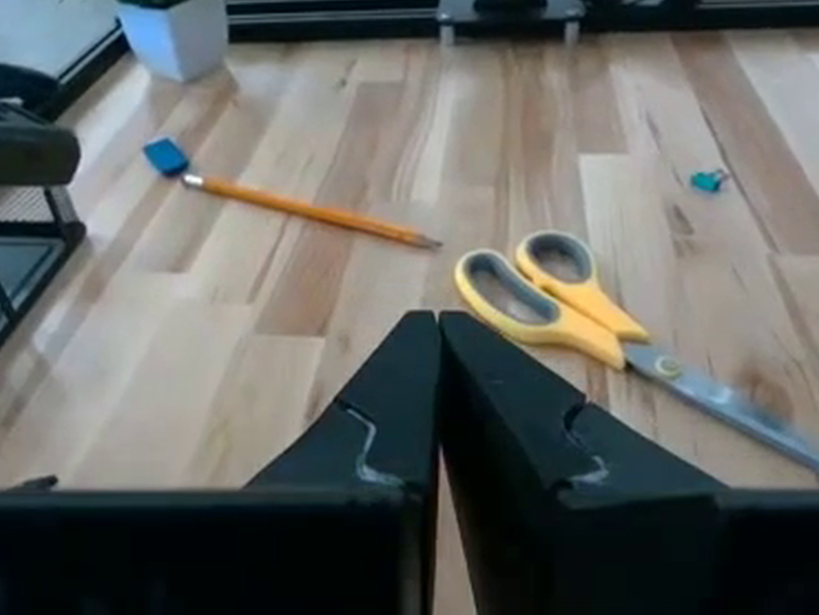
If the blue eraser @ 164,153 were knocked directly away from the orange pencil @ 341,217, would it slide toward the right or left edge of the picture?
Left
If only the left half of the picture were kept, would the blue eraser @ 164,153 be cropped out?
No
